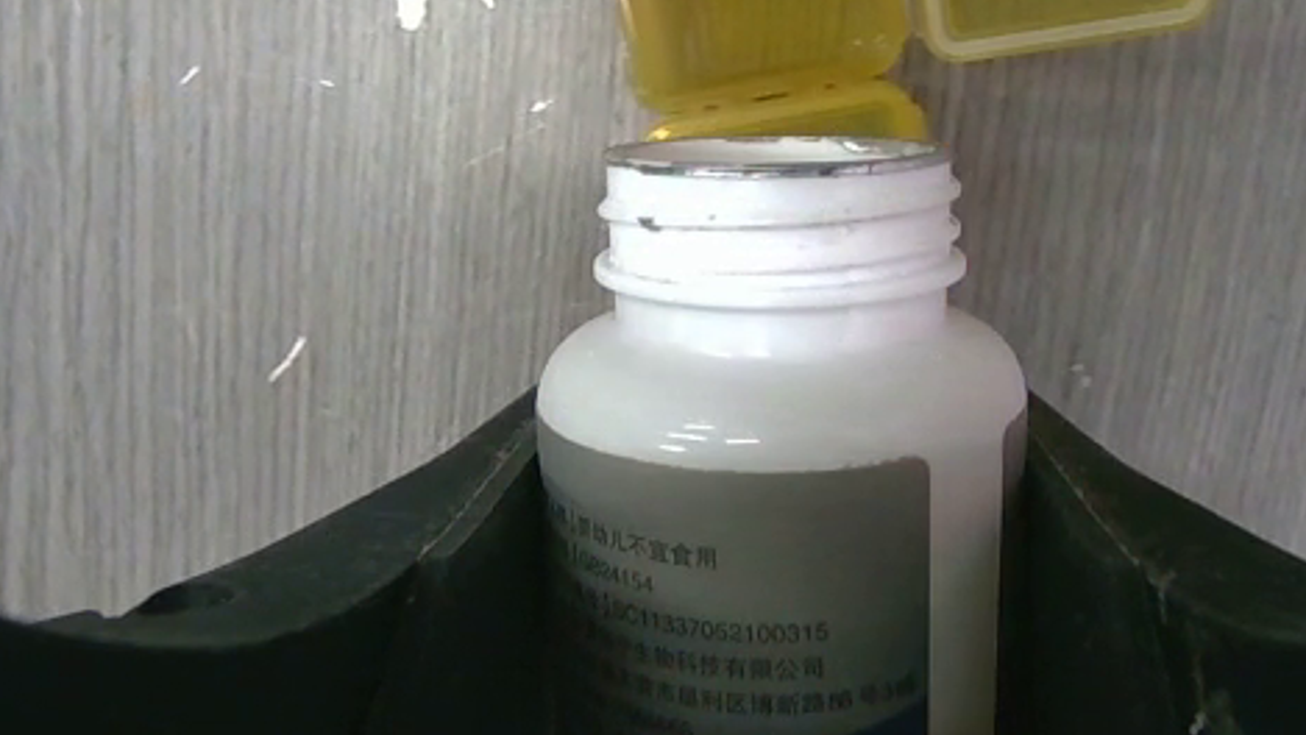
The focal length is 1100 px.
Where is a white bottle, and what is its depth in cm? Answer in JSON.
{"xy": [781, 441], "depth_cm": 9.2}
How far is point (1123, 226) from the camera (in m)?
0.188
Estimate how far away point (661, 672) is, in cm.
9.6
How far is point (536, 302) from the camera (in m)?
0.185
